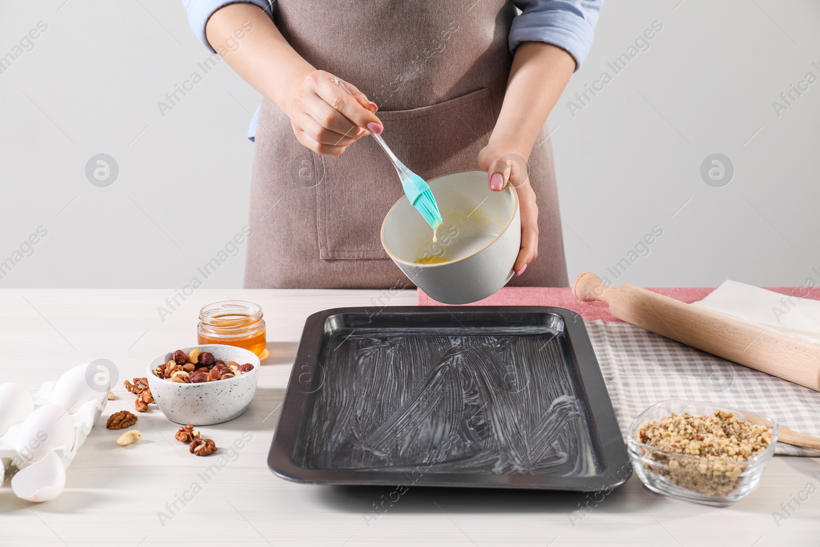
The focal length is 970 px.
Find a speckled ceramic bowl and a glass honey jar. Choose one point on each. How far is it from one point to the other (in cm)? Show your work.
Speckled ceramic bowl: pixel (206, 393), depth ≈ 89.7 cm
Glass honey jar: pixel (233, 325), depth ≈ 101.2 cm
Difference across the image ≈ 5.7 cm
Depth difference = 101.2 - 89.7 = 11.5 cm
Total distance = √(difference across the image² + depth difference²) = √(5.7² + 11.5²) = 12.8 cm
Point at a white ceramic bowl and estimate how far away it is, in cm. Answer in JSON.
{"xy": [458, 238], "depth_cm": 105.9}
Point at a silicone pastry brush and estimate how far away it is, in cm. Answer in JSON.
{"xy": [410, 183], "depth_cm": 98.7}
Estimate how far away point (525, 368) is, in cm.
98.2
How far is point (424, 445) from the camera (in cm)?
85.1
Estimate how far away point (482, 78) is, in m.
1.30
